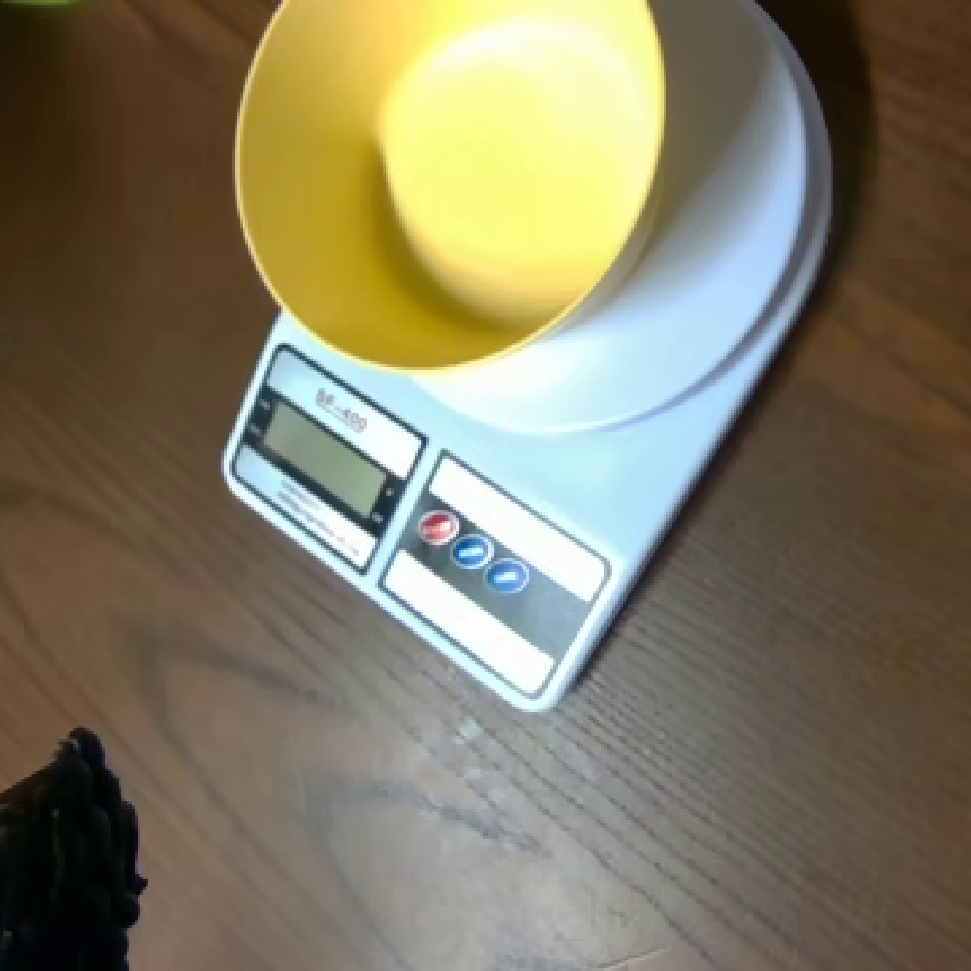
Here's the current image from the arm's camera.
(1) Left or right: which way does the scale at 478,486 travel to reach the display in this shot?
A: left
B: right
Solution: A
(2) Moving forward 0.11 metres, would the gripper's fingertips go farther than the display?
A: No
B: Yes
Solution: A
